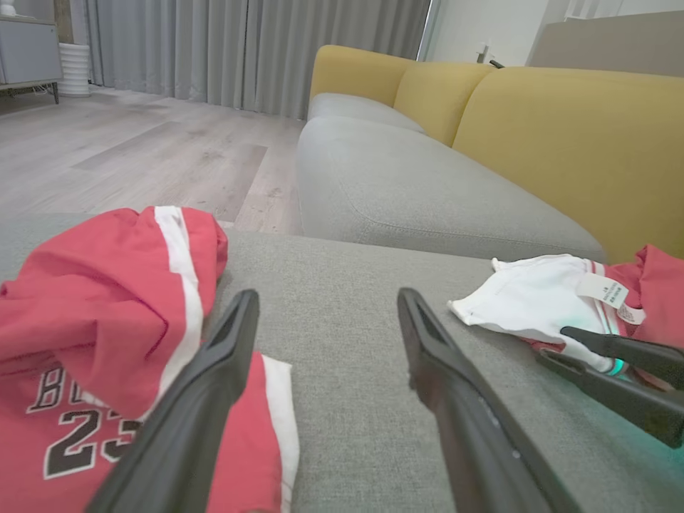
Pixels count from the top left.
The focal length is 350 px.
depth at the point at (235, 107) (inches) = 133.4
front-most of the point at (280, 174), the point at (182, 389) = point at (182, 389)
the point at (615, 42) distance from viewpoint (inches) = 47.2
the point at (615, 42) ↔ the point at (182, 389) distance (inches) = 65.6
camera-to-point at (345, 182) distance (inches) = 28.6
